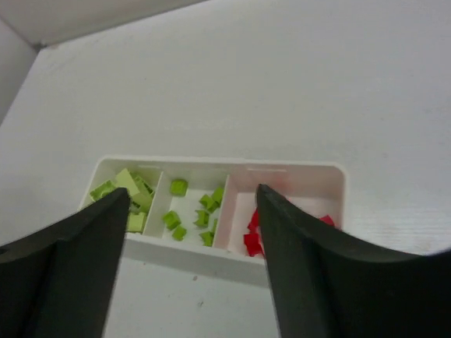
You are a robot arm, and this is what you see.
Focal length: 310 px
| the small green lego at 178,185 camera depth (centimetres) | 37.8 |
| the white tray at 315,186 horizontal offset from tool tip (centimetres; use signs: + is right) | 12.1 |
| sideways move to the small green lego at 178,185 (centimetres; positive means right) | -2.4 |
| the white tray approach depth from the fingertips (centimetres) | 9.6 |
